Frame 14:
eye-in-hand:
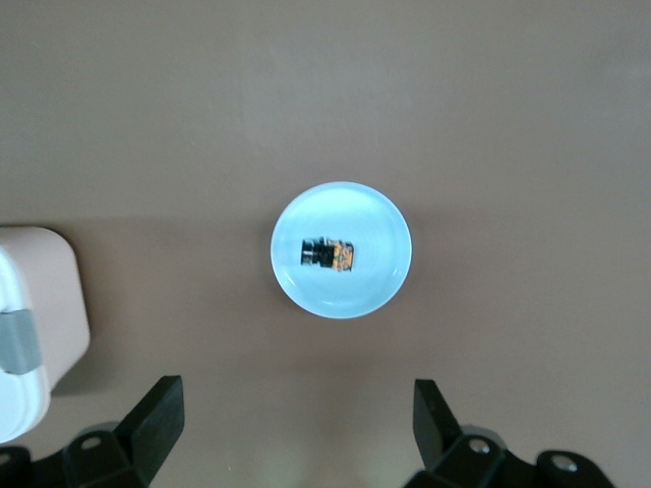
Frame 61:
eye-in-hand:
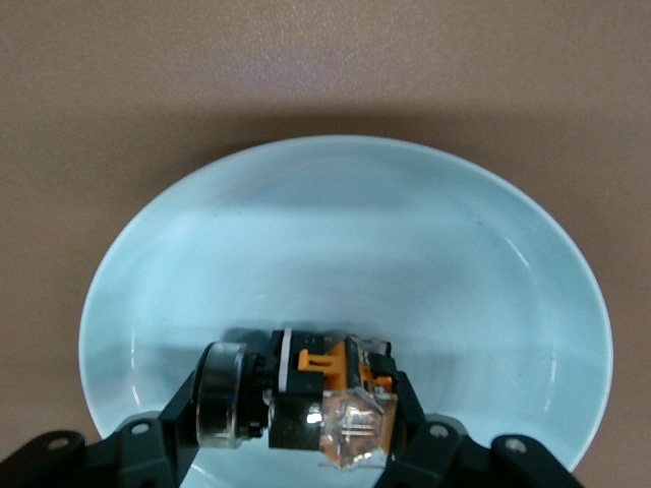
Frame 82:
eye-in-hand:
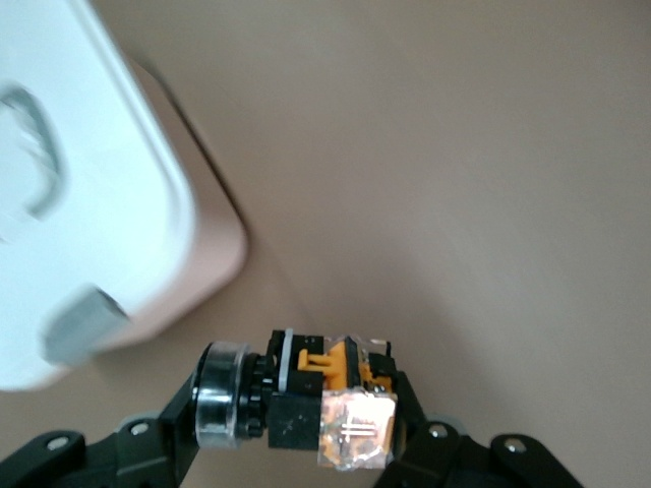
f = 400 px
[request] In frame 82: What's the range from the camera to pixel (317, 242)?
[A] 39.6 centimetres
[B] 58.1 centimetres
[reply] A
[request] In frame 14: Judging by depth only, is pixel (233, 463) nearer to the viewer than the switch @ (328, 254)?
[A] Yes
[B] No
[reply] B
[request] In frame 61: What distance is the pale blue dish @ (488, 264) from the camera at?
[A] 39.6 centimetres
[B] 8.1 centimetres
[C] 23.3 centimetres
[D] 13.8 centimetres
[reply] D
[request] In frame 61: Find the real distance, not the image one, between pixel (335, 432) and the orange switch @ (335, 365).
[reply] 2.1 centimetres
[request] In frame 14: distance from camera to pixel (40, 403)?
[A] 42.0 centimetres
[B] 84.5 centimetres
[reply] A
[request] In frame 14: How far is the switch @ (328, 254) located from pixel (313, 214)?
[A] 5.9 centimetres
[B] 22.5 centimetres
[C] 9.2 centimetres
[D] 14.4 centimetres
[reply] A
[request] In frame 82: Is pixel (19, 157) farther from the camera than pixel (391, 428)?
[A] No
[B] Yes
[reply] B
